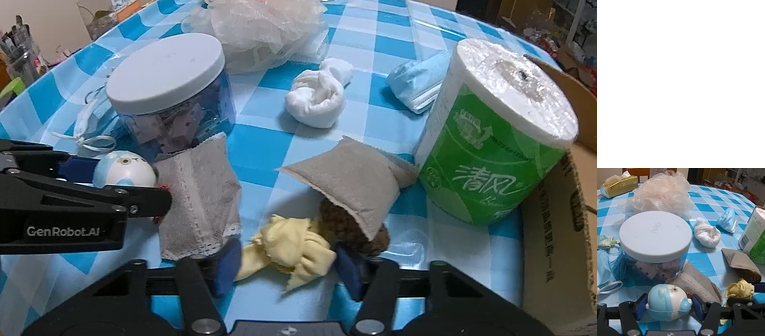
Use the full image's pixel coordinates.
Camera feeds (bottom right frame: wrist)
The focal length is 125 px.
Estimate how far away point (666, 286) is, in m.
0.142
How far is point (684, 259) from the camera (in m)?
0.182
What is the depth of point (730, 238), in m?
0.284
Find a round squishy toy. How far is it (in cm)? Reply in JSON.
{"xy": [669, 304], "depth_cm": 12.9}
